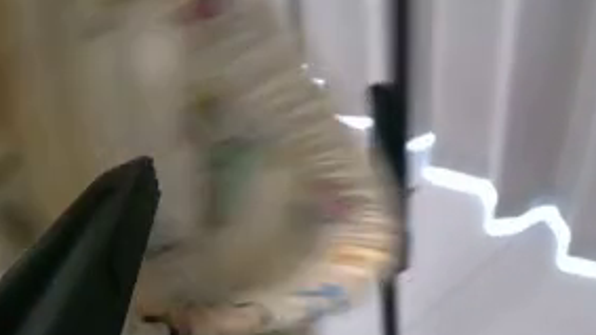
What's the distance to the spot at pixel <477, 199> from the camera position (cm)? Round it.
Approximately 156 cm.

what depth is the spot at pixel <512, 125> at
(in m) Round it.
Approximately 1.43 m.

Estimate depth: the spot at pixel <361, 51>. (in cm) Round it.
Approximately 175 cm.

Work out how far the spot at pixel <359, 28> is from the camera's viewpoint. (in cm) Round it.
Approximately 171 cm.

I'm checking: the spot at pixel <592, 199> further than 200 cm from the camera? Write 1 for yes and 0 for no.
0

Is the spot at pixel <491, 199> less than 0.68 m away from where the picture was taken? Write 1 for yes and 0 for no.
0

